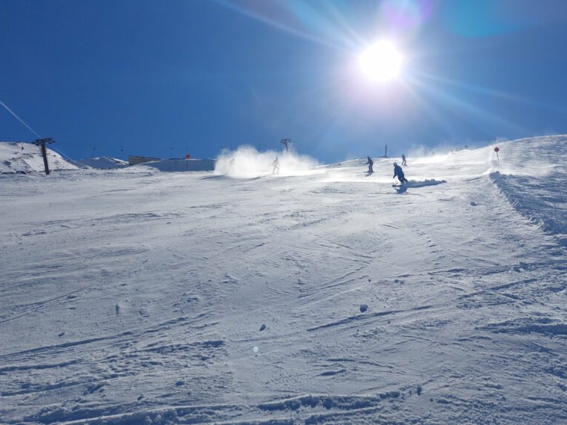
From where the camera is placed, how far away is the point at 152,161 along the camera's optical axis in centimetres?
6171

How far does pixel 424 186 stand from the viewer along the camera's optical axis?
56.8 feet

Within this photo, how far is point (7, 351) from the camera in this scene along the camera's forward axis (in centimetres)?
510

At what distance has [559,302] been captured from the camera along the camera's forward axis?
5223 mm

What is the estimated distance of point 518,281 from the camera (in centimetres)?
596

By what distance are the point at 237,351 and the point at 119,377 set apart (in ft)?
4.30

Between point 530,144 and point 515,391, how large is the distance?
39.9 metres

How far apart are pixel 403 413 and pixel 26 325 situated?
5289 mm

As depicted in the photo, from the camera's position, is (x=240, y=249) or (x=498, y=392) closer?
(x=498, y=392)

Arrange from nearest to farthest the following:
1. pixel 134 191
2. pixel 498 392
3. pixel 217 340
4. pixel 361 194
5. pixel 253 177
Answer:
1. pixel 498 392
2. pixel 217 340
3. pixel 361 194
4. pixel 134 191
5. pixel 253 177

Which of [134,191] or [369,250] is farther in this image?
[134,191]

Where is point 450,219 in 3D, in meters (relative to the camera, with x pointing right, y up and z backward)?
(4.59, -0.20, -10.08)

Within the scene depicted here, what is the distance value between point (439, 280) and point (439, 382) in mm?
2656

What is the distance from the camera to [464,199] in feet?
41.3

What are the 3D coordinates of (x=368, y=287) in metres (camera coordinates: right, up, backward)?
(1.42, -1.25, -6.20)

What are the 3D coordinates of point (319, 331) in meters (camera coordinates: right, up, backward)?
(0.49, -1.58, -5.01)

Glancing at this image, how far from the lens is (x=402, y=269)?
685 centimetres

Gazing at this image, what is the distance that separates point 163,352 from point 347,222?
6.98 metres

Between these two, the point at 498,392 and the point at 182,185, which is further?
the point at 182,185

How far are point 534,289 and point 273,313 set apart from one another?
410 cm

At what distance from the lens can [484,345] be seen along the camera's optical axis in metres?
4.39

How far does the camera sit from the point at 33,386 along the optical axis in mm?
4355

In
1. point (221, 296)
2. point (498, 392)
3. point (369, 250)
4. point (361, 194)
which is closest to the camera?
point (498, 392)
